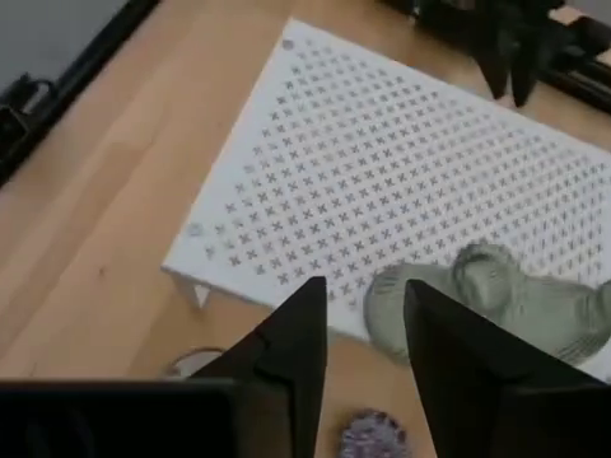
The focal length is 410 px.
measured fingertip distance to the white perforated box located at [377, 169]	209 millimeters.
